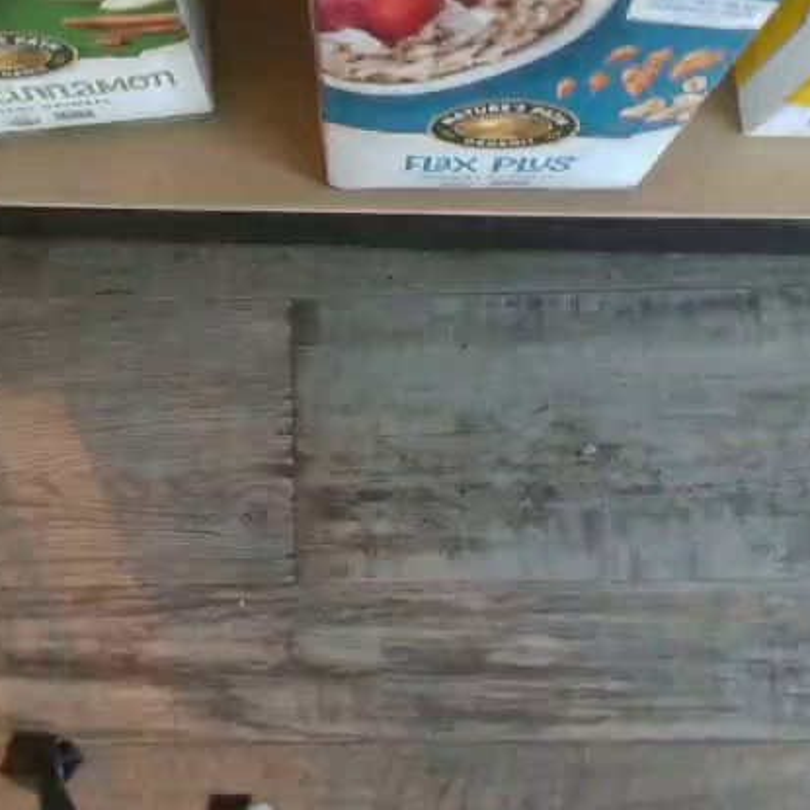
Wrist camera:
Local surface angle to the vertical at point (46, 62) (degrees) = 2
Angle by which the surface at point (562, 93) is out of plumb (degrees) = 8
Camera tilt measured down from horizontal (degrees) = 86
